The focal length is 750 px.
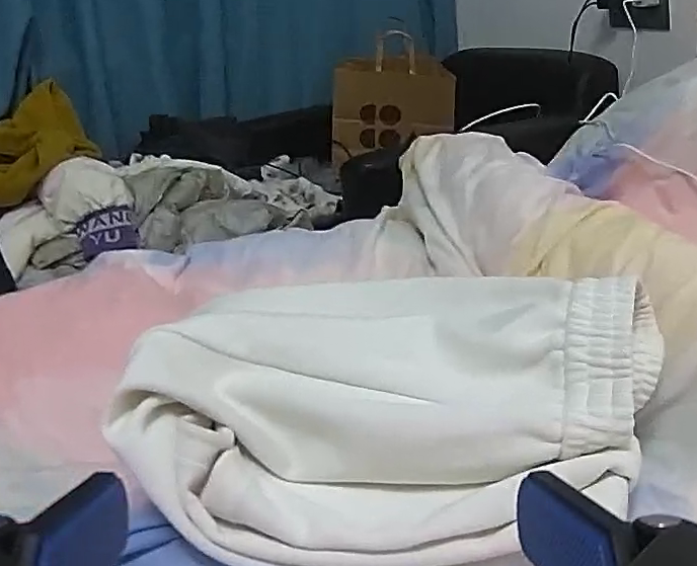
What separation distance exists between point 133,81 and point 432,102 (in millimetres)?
712

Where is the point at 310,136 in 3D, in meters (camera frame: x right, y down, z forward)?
(-0.094, -0.370, 1.876)

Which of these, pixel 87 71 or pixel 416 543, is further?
pixel 87 71

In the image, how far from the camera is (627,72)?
154.7 centimetres

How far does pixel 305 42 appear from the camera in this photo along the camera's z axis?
1894 mm

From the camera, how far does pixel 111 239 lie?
1247 mm

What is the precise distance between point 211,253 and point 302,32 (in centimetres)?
125.3

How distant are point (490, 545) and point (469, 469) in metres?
0.045

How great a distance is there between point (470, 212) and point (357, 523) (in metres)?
0.459

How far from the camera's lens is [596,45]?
1618mm

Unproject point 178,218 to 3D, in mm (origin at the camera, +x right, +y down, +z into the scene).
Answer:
(-301, -117, 1320)

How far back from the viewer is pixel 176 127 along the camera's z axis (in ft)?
4.913

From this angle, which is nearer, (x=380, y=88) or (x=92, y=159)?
(x=92, y=159)

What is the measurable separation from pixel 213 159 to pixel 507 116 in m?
0.657

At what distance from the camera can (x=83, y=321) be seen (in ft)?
2.266

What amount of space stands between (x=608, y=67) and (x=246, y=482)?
1424 millimetres

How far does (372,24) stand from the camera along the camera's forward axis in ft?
6.483

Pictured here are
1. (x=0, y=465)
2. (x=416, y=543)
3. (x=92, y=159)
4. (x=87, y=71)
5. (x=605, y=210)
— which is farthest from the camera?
(x=87, y=71)

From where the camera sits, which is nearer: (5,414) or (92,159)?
(5,414)

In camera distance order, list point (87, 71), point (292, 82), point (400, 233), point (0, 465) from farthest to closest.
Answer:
point (292, 82), point (87, 71), point (400, 233), point (0, 465)

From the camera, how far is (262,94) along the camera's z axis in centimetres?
189.2

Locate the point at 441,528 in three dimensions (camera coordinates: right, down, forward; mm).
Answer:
(51, 133, 394)

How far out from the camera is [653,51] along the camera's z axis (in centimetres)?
148.3
